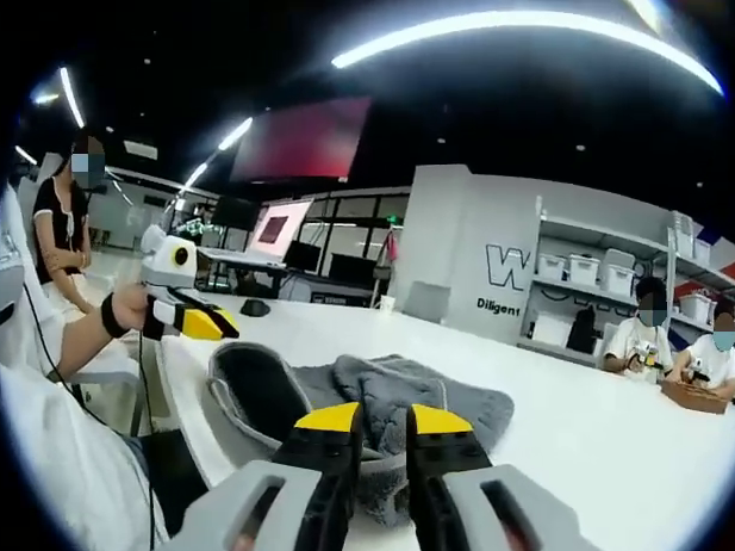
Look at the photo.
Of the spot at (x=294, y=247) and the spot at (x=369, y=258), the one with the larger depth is the spot at (x=369, y=258).
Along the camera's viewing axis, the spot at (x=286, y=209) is 0.92 m out.
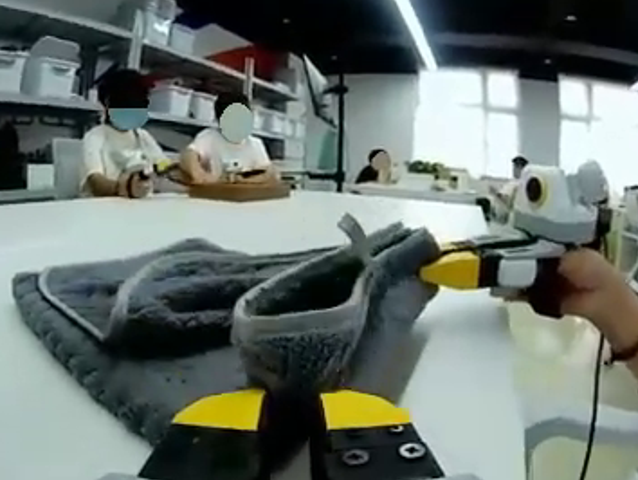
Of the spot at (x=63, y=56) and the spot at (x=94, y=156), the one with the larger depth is the spot at (x=63, y=56).
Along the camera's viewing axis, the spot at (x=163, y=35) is 2.51 m out.
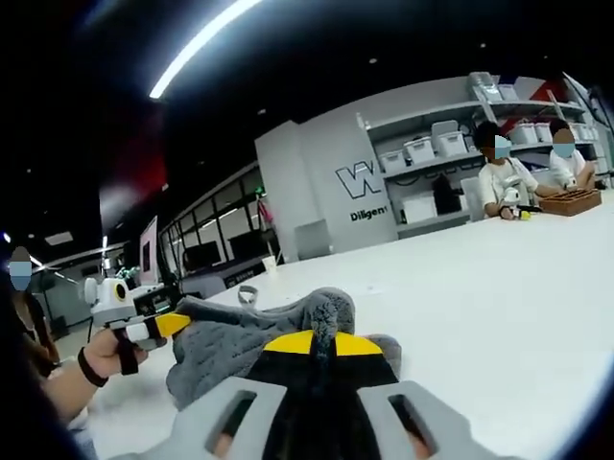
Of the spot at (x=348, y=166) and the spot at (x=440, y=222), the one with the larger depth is the spot at (x=348, y=166).
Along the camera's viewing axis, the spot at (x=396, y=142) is 2.25 m out.
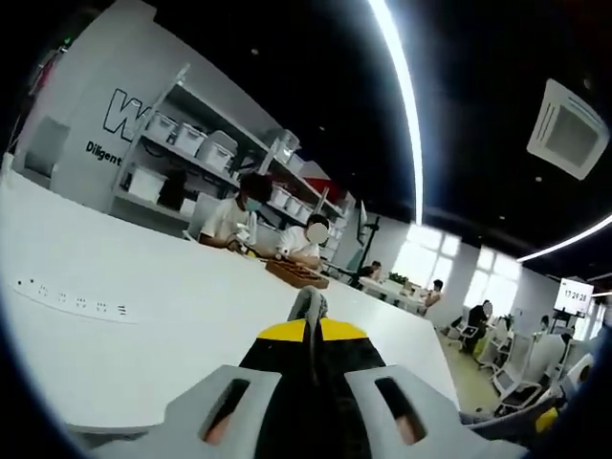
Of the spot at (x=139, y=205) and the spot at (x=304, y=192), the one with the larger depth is the spot at (x=304, y=192).
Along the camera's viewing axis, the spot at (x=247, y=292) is 0.63 m out.
